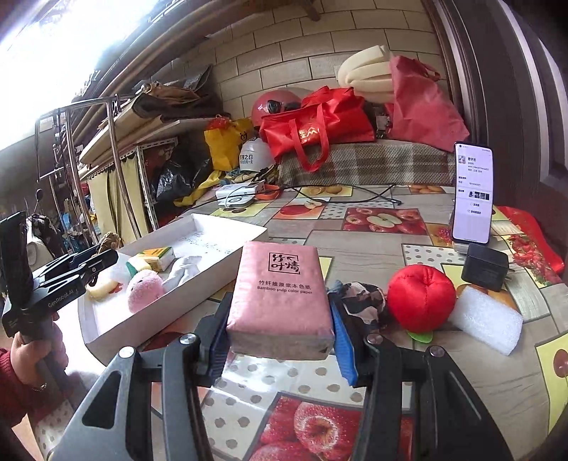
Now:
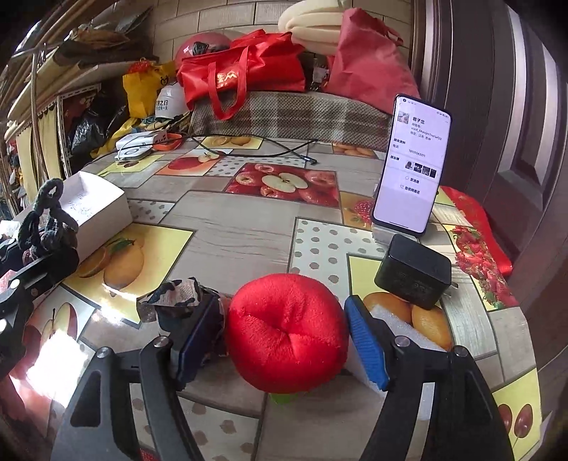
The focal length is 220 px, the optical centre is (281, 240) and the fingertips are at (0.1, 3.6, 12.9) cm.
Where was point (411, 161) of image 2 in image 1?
[472, 191]
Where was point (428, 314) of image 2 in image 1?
[498, 293]
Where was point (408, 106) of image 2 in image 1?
[463, 150]
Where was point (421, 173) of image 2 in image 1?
[480, 198]
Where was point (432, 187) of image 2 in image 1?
[488, 206]
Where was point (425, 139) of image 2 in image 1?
[478, 172]
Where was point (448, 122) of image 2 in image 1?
[490, 155]
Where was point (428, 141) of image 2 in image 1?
[480, 173]
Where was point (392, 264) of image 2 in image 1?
[470, 262]
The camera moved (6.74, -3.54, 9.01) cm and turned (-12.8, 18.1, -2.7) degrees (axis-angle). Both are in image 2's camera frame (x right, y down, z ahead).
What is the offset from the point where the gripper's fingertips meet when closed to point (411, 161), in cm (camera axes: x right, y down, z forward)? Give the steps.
Match in image 1: (472, 191)
Lens distortion: too large to triangulate
Depth ≈ 20.2 cm
Right of the camera ≈ 14.5 cm
Down from the camera ≈ -8.8 cm
Offset = (right, down, depth) - fingertips = (14.5, -8.8, 20.2) - (0.1, 3.6, 12.9) = (14.4, -12.4, 7.3) cm
If I closed now, would that point be between the fingertips? no
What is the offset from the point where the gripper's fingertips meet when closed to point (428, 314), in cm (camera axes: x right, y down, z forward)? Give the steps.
Match in image 1: (498, 293)
Lens distortion: too large to triangulate
Depth ≈ 15.7 cm
Right of the camera ≈ 13.2 cm
Down from the camera ≈ 6.6 cm
Offset = (right, down, depth) - fingertips = (13.2, 6.6, 15.7) - (0.1, 3.6, 12.9) = (13.1, 3.0, 2.8) cm
If I closed now, would that point be between the fingertips? no
